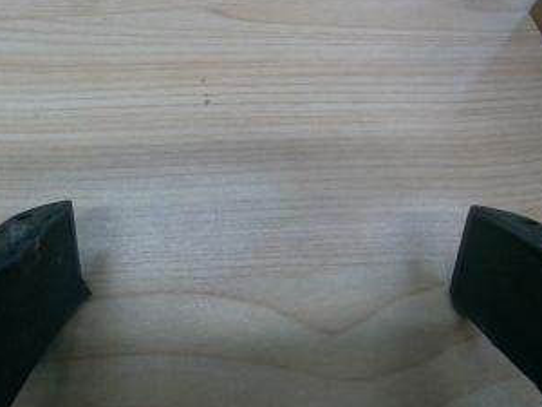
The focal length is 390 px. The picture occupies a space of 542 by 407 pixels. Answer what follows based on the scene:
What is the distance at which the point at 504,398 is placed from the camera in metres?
0.086

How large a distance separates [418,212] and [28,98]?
122mm

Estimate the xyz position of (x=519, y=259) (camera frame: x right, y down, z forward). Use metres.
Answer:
(0.043, 0.010, 0.073)

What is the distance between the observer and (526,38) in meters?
0.149

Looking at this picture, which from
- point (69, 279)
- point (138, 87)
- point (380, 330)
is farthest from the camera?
point (138, 87)

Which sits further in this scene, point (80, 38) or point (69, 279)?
point (80, 38)

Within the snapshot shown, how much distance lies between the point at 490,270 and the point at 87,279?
0.090 m

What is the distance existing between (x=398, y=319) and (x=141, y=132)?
0.087 metres

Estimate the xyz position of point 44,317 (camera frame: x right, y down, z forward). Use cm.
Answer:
(-4.2, 2.1, 6.9)

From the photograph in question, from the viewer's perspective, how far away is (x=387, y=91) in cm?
13.1

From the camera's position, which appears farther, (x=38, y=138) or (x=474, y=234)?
(x=38, y=138)

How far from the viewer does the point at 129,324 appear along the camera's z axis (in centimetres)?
9.2

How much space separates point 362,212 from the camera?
11.1 centimetres

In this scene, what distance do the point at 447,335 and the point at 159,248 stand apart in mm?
75

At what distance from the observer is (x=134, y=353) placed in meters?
0.089

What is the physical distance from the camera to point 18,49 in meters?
0.123

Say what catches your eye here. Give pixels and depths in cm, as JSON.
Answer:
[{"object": "bare table", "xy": [226, 105], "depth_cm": 12.1}]

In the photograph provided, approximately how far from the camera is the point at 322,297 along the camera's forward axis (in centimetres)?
10.0
